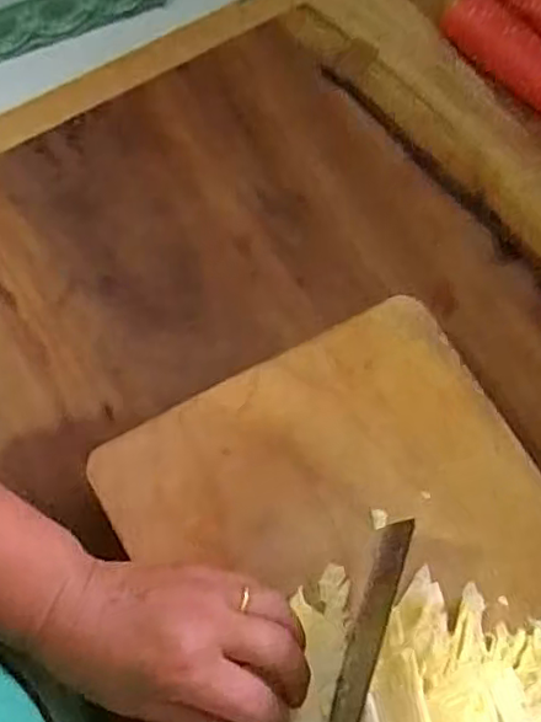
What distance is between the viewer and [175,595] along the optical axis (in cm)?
33.9

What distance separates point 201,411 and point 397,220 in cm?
23.2

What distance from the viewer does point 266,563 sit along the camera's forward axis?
1.344ft

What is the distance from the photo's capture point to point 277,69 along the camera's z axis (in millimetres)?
598

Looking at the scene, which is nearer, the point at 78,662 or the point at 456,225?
the point at 78,662

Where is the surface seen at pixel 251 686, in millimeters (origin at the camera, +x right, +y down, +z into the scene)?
(-9, 148, 322)

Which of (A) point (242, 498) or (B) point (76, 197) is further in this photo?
(B) point (76, 197)

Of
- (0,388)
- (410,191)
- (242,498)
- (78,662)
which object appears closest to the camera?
(78,662)

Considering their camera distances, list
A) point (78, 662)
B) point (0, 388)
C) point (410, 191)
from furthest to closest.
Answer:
point (410, 191), point (0, 388), point (78, 662)

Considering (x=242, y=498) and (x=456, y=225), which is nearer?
(x=242, y=498)

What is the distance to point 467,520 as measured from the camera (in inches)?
16.44

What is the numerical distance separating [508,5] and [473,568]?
0.434 metres

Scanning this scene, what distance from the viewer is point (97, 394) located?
1.671 ft

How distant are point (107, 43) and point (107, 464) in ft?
1.294

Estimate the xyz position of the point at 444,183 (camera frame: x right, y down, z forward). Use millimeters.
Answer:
(134, -135, 569)

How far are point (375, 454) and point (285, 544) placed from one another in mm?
75

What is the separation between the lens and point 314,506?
0.421 m

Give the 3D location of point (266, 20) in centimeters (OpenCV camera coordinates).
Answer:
(-0.3, -27.2, 61.1)

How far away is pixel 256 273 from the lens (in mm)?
543

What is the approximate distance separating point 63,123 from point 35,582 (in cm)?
37.7

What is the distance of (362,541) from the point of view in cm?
41.1

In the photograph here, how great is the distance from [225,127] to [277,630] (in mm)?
393

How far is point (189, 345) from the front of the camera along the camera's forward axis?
52.0 cm
